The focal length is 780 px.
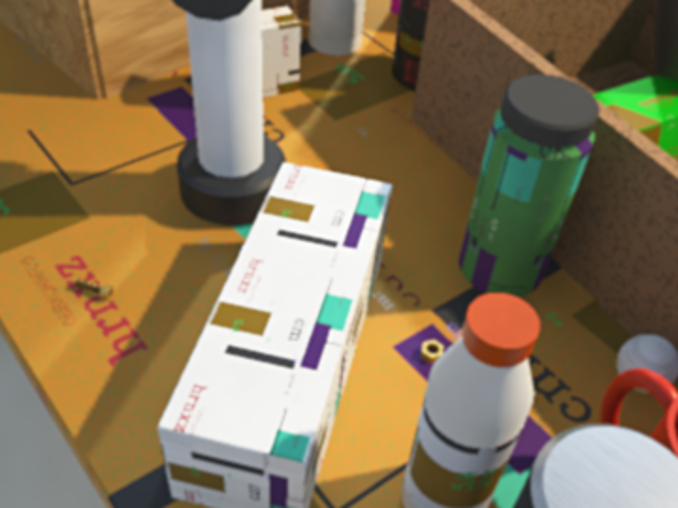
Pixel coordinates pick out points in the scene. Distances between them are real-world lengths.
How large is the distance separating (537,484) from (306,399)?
12.1 cm

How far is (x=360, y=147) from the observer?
2.124 ft

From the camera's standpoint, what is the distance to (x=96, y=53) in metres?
0.647

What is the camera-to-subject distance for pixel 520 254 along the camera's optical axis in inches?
19.65

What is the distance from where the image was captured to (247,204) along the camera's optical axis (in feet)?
1.819

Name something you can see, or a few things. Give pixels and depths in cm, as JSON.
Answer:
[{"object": "ball", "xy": [650, 358], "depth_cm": 46.1}]

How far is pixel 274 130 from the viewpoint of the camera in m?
0.656

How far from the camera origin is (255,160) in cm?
55.7

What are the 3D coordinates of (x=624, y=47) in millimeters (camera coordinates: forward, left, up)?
(750, -271, 195)

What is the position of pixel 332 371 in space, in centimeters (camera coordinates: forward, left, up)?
(39.4, 0.3, -6.0)

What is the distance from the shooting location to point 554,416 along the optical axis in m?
0.468

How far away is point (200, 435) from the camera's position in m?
0.363
